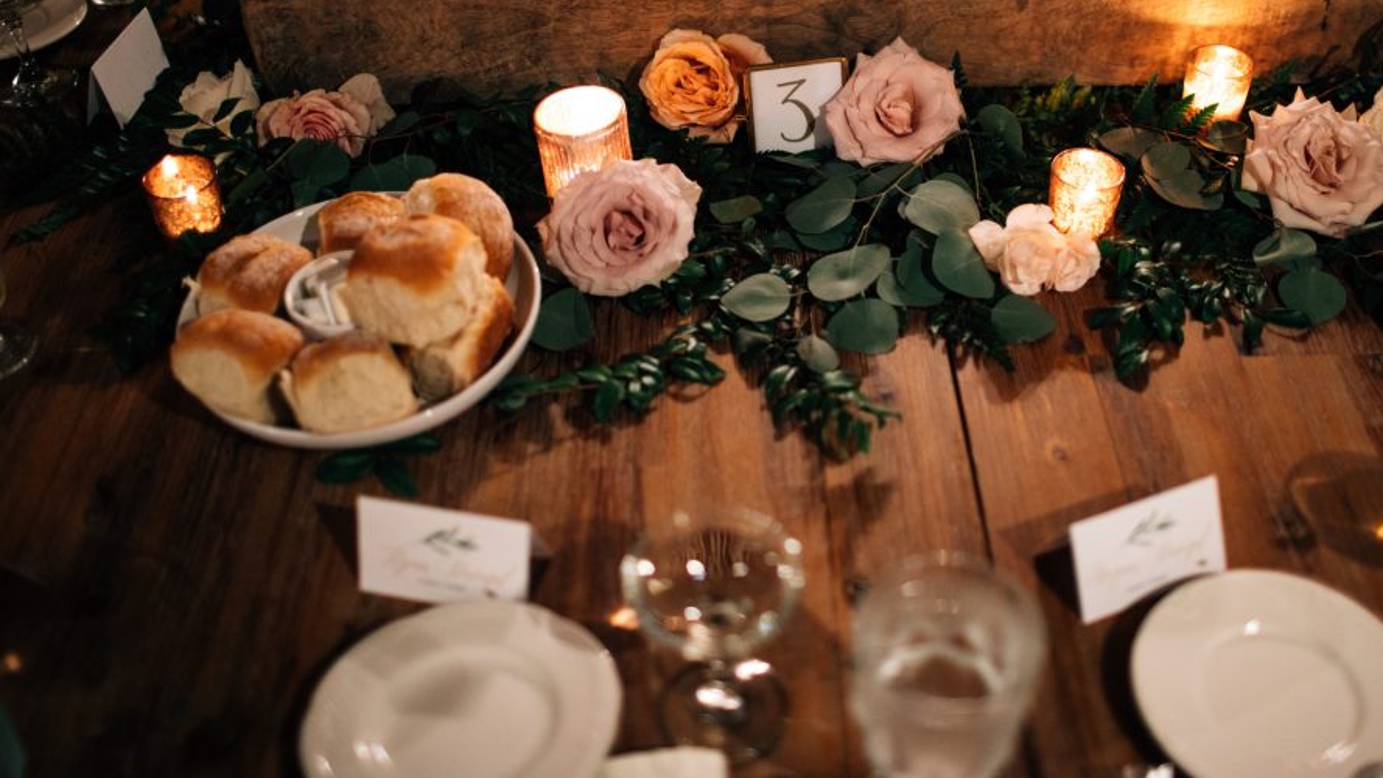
**Question:** In the actual world, the name card with green leaf print near (x=1147, y=548) is how far from the white ceramic bowl of rolls near (x=394, y=304) (inches)? Just the number.
**Answer:** 16.4

**Question:** Estimate the physical length of the white ceramic bowl of rolls near (x=394, y=304) from the picture. Answer in inches. Just the number.
**Answer:** 8.1

**Question:** Figure out the length of the place card near (x=442, y=553). Answer in inches. Just the number.
**Answer:** 3.5

**Question:** How long is the name card with green leaf print near (x=1147, y=548), as best you can tell (inches)? Just the number.
**Answer:** 3.2

